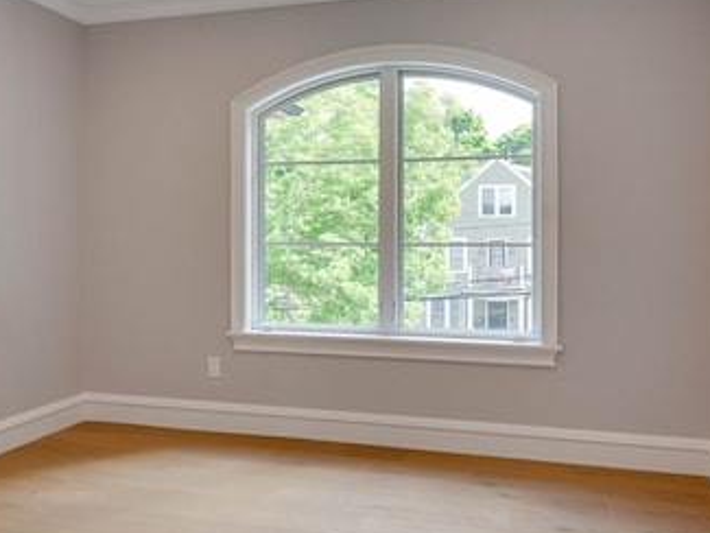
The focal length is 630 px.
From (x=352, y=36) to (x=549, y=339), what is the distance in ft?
6.66

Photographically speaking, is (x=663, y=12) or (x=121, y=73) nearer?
(x=663, y=12)

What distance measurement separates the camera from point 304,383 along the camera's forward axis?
12.4 feet

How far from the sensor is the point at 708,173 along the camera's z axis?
309 centimetres

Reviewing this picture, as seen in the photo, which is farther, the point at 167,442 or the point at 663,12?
the point at 167,442

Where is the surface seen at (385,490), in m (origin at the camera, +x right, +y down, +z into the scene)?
(0.14, 1.04, 3.02)

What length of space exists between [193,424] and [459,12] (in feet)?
9.53

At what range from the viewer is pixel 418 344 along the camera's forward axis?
11.7 feet

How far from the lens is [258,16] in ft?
12.2

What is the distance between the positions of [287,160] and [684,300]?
7.69ft

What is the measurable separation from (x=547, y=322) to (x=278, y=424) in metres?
1.67

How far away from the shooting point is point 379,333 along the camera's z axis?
3.70 meters

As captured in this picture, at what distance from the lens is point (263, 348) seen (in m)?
3.81

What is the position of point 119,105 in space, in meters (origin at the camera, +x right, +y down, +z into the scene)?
(-1.51, -1.03, 3.96)

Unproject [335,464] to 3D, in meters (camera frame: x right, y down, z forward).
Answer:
(-0.10, 1.02, 3.36)

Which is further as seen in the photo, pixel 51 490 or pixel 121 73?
pixel 121 73

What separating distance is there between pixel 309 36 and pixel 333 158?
2.41 feet

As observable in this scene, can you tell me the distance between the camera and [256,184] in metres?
3.91

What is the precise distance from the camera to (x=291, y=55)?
12.1 ft

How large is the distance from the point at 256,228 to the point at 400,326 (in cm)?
108

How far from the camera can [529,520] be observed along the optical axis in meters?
2.71
